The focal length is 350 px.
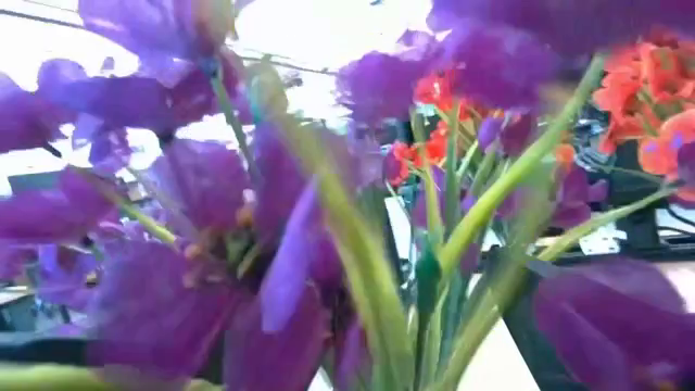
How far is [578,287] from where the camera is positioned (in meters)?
0.075

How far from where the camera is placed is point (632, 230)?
22.95 inches
